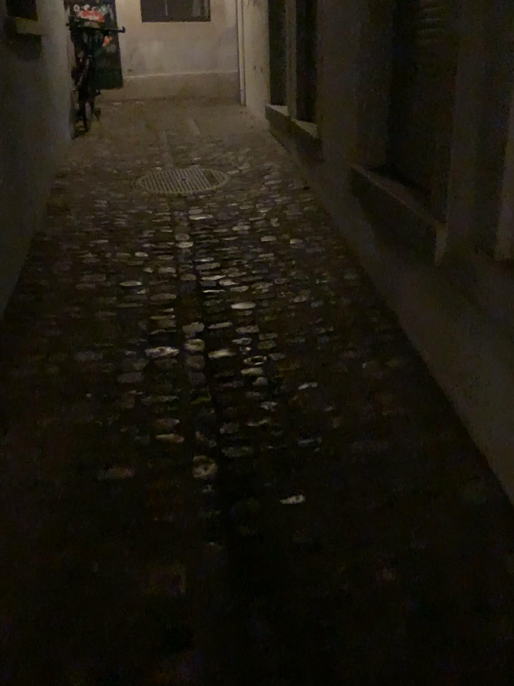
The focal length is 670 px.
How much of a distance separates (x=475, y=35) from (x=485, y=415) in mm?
1015

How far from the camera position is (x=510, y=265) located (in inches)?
62.9

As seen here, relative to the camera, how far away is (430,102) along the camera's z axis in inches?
87.7

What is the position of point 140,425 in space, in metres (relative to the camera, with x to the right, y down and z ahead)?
(-0.38, 0.27, 2.20)

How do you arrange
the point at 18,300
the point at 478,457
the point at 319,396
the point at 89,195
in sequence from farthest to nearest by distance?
the point at 89,195
the point at 18,300
the point at 319,396
the point at 478,457

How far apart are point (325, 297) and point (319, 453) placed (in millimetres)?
1089

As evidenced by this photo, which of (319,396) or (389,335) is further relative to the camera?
(389,335)

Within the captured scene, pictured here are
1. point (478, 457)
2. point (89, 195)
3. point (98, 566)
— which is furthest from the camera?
point (89, 195)

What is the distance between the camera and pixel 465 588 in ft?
5.13

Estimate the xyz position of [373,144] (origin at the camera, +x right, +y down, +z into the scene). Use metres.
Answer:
(0.54, -0.92, 3.07)

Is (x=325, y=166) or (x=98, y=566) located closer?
(x=98, y=566)

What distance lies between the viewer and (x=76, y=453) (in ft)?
6.75

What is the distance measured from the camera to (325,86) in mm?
3706

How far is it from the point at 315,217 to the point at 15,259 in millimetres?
1736

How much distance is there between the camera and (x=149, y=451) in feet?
6.84

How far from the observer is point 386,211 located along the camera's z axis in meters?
2.76

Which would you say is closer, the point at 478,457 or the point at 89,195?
the point at 478,457

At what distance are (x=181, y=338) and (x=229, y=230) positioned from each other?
1.31 meters

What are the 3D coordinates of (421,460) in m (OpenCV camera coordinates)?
(0.47, 0.34, 1.96)

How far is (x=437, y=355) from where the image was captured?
228cm

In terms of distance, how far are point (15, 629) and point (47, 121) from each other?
4146 millimetres

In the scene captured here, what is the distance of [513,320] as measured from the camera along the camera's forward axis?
161 cm

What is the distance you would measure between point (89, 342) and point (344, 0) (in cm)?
201
